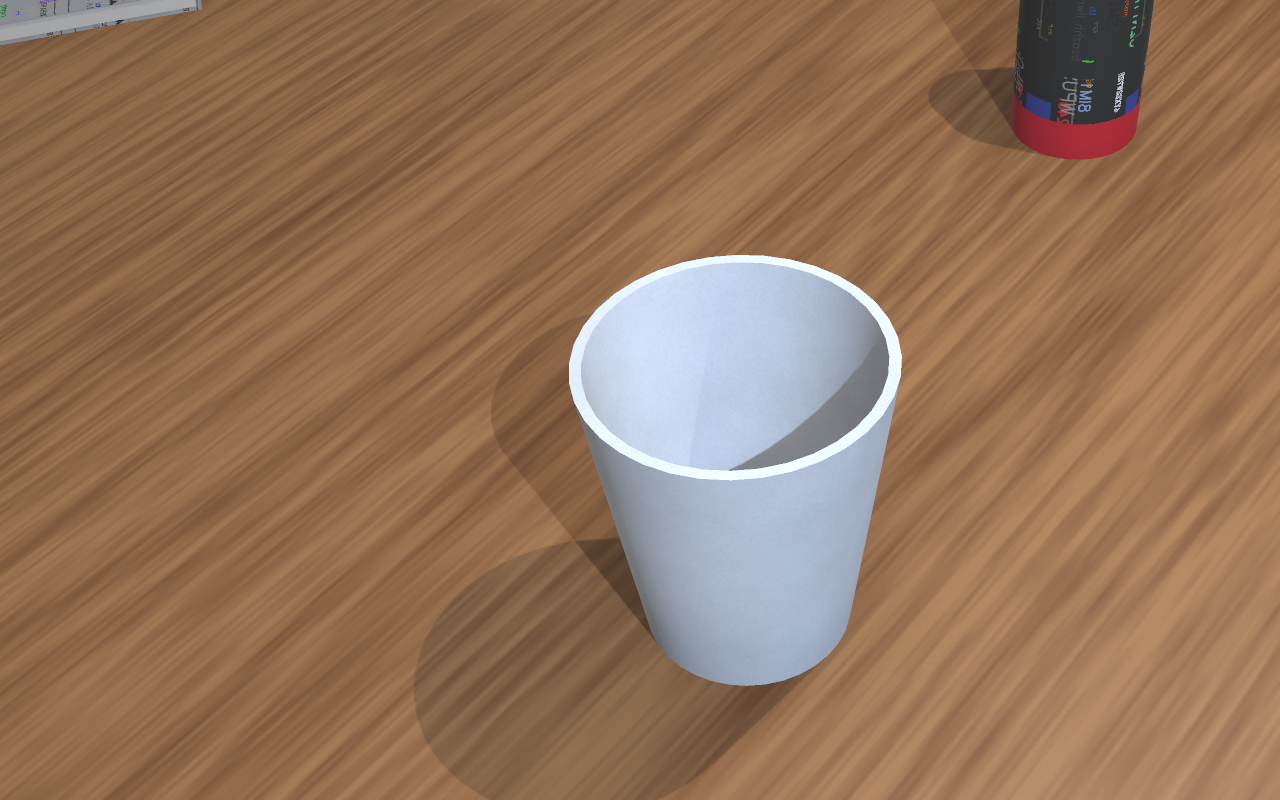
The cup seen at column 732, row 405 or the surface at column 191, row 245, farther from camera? The surface at column 191, row 245
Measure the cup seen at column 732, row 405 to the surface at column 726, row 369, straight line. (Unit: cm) 1.2 cm
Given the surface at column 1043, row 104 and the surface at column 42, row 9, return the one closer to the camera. The surface at column 1043, row 104
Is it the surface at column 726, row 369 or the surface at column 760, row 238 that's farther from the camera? The surface at column 760, row 238
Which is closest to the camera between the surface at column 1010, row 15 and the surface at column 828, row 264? The surface at column 828, row 264
